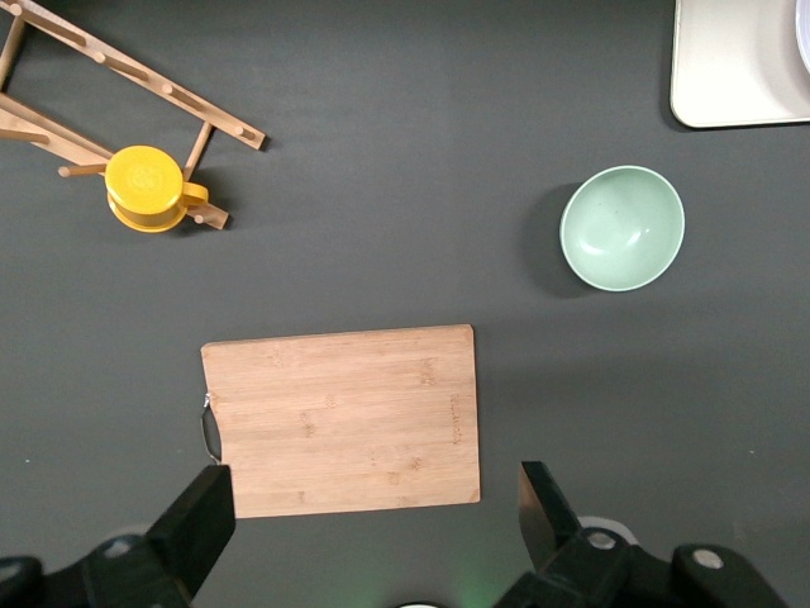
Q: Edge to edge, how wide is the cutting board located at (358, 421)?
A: I'd say 324 mm.
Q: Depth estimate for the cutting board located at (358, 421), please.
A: 614 mm or so.
